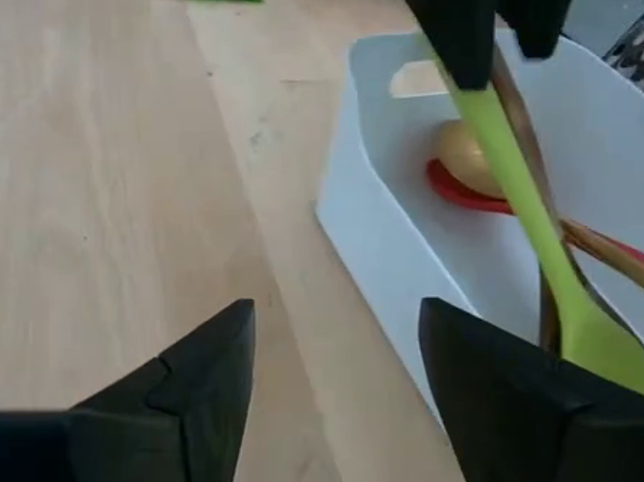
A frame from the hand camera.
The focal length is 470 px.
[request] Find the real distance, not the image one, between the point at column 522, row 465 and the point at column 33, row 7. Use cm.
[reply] Estimated: 35.1 centimeters.
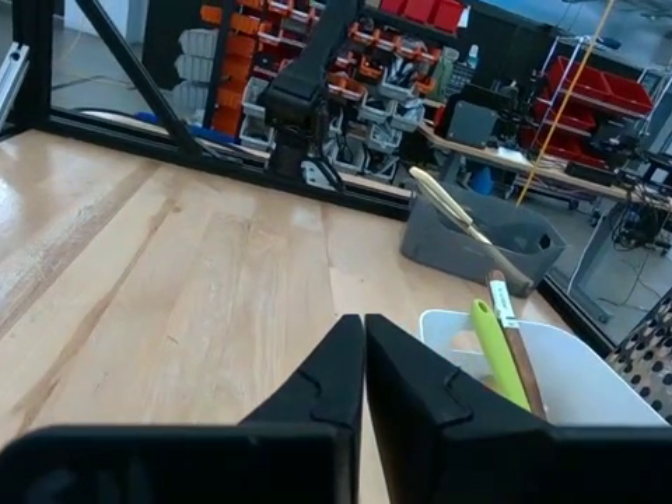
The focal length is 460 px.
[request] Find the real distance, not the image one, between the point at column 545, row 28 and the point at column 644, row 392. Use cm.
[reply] Estimated: 419.5 centimeters.
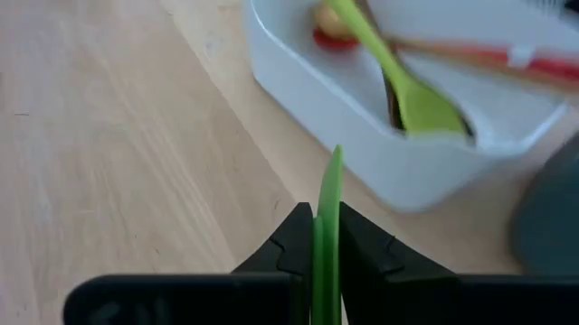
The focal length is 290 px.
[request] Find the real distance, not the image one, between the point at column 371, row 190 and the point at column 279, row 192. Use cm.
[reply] Estimated: 6.0 centimeters.
